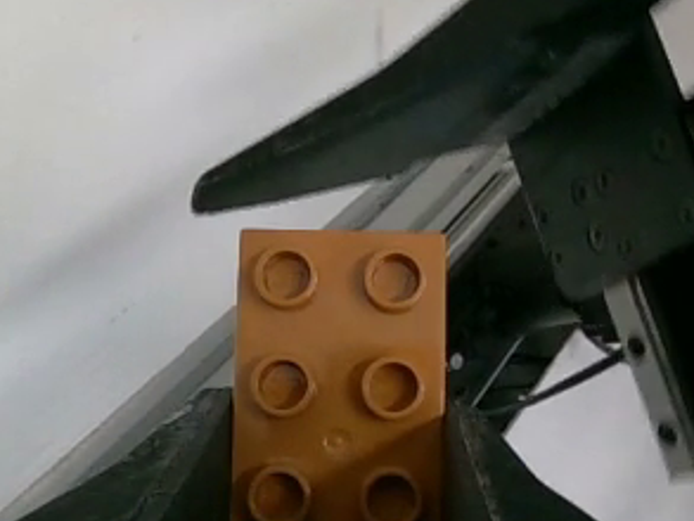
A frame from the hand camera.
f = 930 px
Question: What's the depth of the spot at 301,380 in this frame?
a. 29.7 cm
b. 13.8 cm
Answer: b

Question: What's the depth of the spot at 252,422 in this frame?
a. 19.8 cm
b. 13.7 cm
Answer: b

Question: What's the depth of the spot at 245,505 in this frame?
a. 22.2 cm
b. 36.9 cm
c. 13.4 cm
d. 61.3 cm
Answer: c

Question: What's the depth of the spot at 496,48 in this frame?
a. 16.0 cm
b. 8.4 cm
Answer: a

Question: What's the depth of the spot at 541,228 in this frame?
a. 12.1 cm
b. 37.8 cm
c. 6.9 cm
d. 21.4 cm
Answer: d

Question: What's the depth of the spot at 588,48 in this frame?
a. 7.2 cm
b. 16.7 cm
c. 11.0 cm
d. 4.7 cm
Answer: b

